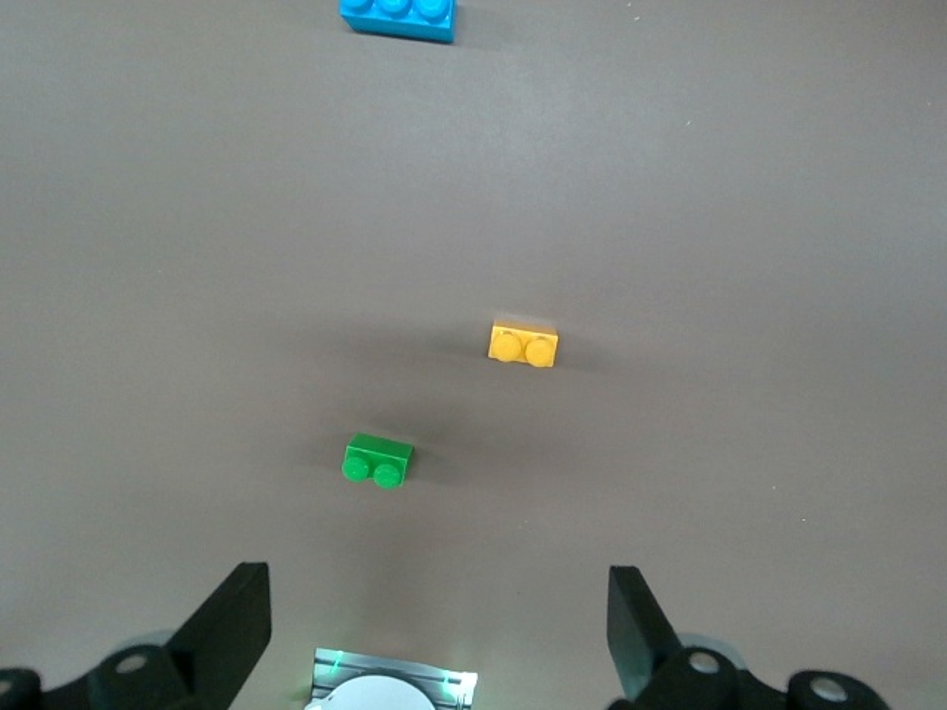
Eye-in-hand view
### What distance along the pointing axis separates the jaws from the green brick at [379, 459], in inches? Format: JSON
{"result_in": 16.4}

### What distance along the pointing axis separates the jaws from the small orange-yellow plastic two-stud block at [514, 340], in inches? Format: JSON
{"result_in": 15.2}

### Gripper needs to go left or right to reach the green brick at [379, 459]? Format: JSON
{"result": "left"}

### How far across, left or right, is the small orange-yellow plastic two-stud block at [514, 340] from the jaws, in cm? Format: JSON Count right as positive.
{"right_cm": 4.4}

